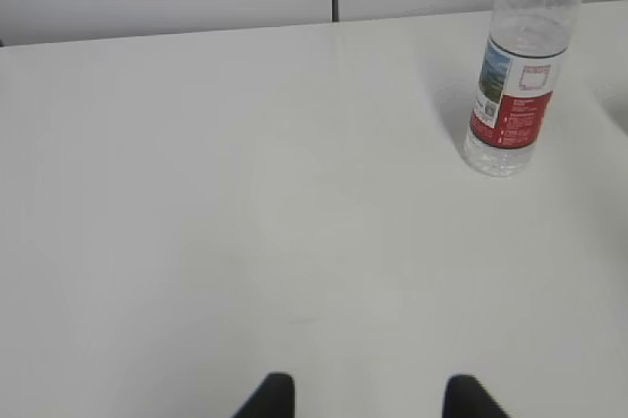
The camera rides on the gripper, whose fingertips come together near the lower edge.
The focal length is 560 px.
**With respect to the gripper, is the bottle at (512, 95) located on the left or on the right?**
Right, that's it.

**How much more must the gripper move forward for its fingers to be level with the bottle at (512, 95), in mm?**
Close to 343 millimeters.

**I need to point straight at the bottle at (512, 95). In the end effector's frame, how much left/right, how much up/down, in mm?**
It's 110 millimeters right and 31 millimeters up in the gripper's frame.

